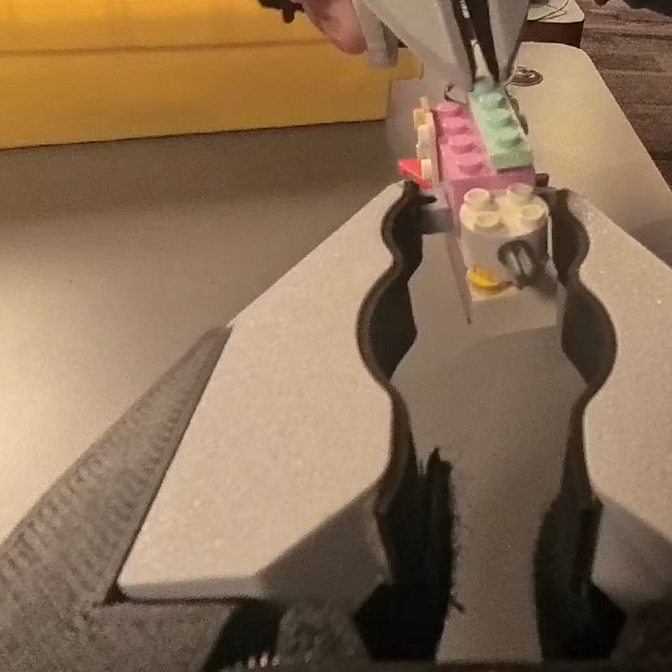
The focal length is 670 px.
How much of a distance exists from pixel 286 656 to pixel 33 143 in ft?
1.221

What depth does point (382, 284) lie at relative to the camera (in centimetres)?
10.3

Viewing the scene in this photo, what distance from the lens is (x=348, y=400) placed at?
0.086 meters

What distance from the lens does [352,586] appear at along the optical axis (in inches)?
2.92

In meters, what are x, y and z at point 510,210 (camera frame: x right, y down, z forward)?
(0.032, -0.023, 0.115)

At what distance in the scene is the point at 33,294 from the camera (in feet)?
0.961

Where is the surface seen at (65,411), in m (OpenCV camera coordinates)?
(-0.082, 0.022, 0.246)

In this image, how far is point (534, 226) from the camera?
0.110 metres

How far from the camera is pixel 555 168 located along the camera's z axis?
1.148ft

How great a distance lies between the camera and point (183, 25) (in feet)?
1.117

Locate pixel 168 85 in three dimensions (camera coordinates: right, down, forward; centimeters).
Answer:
(-8.2, -13.2, 36.4)

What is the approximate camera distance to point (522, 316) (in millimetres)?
120

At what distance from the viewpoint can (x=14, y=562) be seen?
0.076 m
